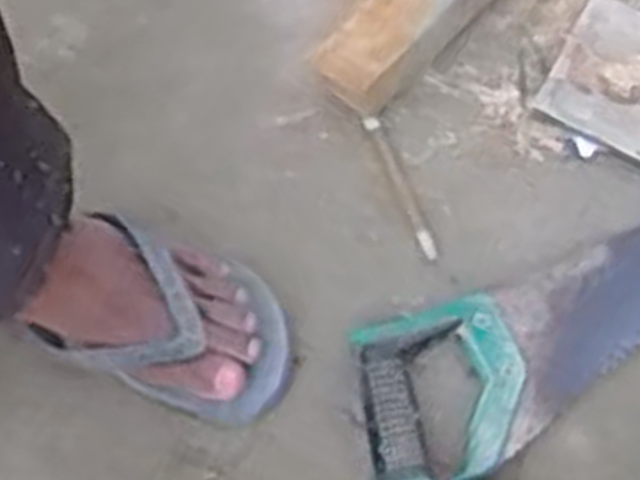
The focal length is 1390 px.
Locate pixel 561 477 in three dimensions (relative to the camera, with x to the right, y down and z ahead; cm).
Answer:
(14.9, 14.7, 85.8)

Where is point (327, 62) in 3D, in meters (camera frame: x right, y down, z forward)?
(0.005, -0.122, 0.949)

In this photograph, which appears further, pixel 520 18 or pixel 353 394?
pixel 520 18

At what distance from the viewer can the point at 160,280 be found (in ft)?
2.870

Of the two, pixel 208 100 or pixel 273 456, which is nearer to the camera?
pixel 273 456

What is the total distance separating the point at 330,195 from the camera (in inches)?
37.01

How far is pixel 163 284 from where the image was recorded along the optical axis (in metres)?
0.875

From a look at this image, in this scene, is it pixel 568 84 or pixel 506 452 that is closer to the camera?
pixel 506 452

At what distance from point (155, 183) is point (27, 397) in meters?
0.165

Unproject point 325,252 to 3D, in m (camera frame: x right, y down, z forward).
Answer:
(0.004, 0.008, 0.928)

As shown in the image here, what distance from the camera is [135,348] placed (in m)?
0.859

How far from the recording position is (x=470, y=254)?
3.047 ft

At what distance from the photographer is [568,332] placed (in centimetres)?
90.4

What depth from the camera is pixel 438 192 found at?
3.114ft

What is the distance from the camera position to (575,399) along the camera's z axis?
2.935 feet

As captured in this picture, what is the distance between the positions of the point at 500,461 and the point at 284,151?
25.7cm

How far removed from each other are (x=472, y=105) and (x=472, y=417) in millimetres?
227

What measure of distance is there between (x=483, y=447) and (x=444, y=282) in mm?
118

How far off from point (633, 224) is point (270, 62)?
0.277m

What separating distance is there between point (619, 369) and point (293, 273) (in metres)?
0.223

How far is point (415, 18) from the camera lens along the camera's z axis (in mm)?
945
